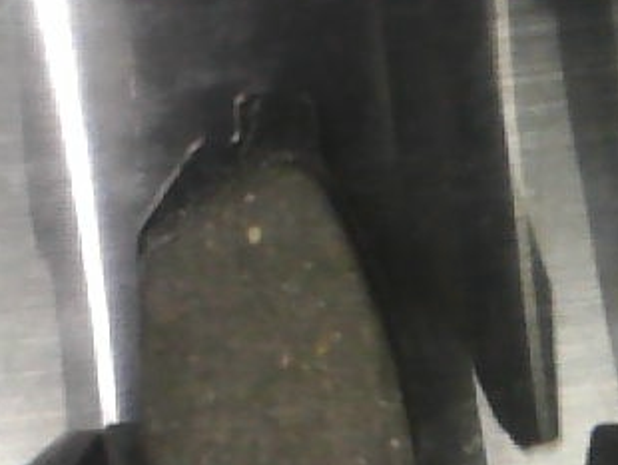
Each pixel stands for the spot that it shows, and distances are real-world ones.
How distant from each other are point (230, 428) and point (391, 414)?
0.068 feet

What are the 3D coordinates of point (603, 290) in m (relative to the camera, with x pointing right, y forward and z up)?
(0.042, 0.139, -0.008)

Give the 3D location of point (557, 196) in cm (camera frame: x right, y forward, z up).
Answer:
(3.5, 13.7, 0.5)

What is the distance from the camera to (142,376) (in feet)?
0.421

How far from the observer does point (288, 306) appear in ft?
0.411

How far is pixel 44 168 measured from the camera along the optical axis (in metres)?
0.134

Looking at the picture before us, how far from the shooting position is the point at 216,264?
0.126 m

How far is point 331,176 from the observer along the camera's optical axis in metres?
0.134

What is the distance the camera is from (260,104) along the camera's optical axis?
13.4 centimetres

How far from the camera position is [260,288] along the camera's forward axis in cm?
12.6

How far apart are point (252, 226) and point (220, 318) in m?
0.012

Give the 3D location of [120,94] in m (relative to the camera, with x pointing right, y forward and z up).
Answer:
(-0.025, 0.133, 0.018)

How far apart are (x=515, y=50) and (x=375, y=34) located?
1.9 cm

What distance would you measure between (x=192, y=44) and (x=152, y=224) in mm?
25

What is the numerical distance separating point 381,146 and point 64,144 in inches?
1.67

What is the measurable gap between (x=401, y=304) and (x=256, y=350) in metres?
0.024

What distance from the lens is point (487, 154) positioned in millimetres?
135

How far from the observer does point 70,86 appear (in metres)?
0.133
